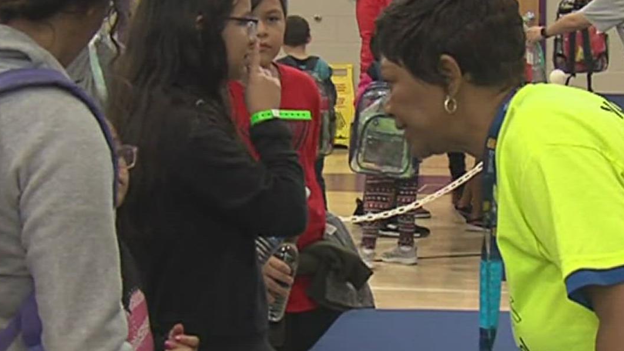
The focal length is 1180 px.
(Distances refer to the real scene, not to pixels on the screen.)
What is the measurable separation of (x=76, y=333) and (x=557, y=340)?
54cm

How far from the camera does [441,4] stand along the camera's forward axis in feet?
4.59

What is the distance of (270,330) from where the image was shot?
2474mm

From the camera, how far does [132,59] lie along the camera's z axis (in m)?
2.08

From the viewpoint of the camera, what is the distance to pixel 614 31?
342 inches

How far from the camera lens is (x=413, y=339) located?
7.93ft

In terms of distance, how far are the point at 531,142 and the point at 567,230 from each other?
11cm

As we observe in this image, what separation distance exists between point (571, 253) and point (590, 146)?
119 mm

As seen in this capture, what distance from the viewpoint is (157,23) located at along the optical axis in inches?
81.3

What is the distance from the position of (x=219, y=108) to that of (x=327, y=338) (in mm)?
605

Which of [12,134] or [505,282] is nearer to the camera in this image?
[12,134]

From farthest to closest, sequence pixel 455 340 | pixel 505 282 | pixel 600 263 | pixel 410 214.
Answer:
pixel 410 214 → pixel 455 340 → pixel 505 282 → pixel 600 263

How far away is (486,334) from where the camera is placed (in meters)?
1.88

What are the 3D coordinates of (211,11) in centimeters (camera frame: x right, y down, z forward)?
(-18, -29, 206)

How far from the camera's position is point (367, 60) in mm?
6164

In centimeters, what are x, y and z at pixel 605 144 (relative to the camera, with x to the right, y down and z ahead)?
(32, -3, 128)

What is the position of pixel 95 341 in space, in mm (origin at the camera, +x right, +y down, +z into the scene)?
(-239, 184, 1322)

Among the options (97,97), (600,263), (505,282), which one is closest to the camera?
(600,263)

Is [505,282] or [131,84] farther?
[131,84]

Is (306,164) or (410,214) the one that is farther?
(410,214)

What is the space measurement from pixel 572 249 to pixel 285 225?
0.89m

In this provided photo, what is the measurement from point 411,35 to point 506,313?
1302mm

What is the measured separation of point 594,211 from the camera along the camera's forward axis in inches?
49.0
